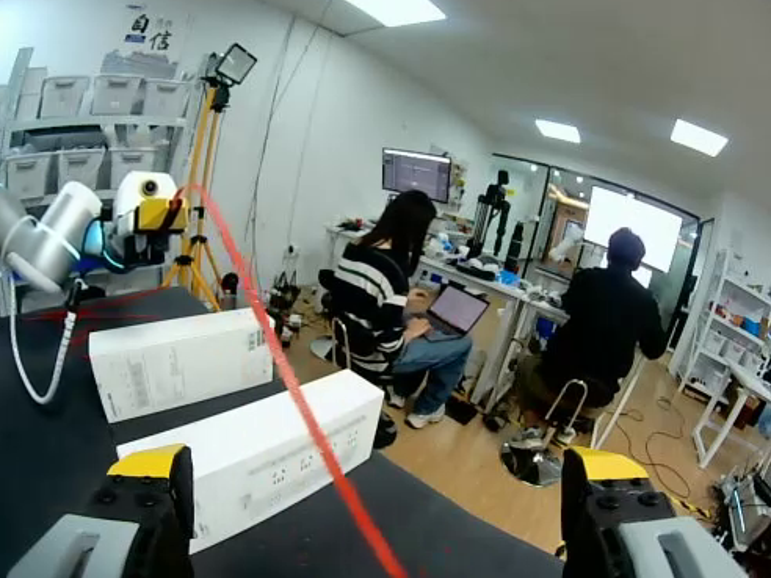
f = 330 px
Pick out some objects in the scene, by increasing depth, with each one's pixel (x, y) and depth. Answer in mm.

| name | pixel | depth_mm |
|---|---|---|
| white cardboard box | [254, 461] | 241 |
| white cardboard box | [148, 368] | 344 |
| laptop | [455, 310] | 1574 |
| white projection screen | [600, 232] | 1615 |
| white desk | [519, 314] | 1672 |
| yellow tripod | [185, 270] | 1825 |
| wall-mounted monitor | [403, 171] | 2434 |

